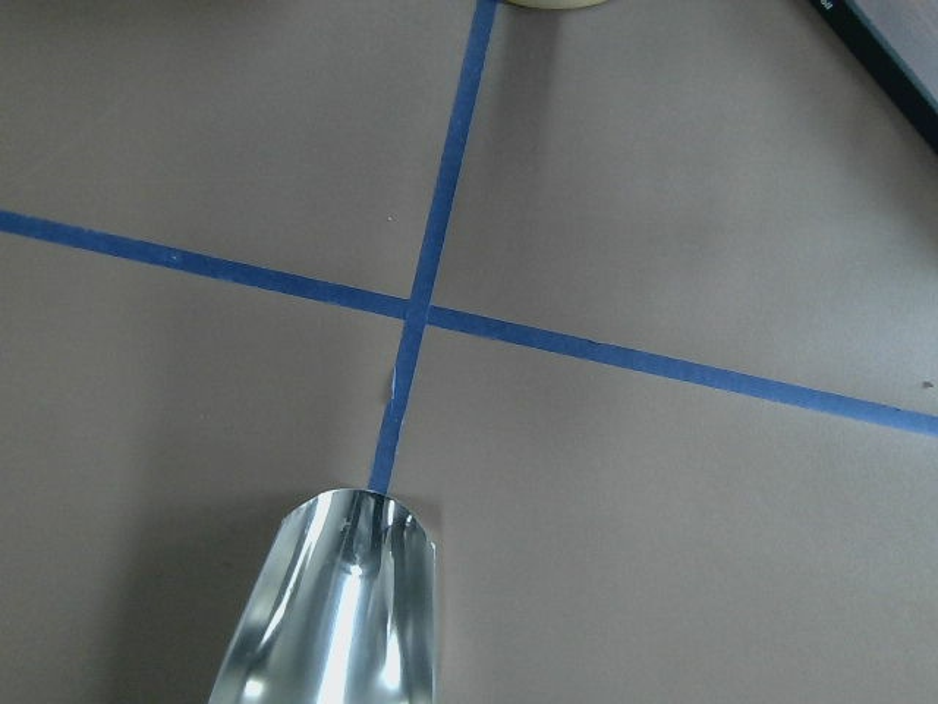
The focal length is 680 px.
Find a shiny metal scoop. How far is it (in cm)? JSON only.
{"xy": [337, 622], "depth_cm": 30.6}
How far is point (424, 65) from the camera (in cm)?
33.1
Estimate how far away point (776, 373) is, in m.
0.339
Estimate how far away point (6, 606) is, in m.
0.320
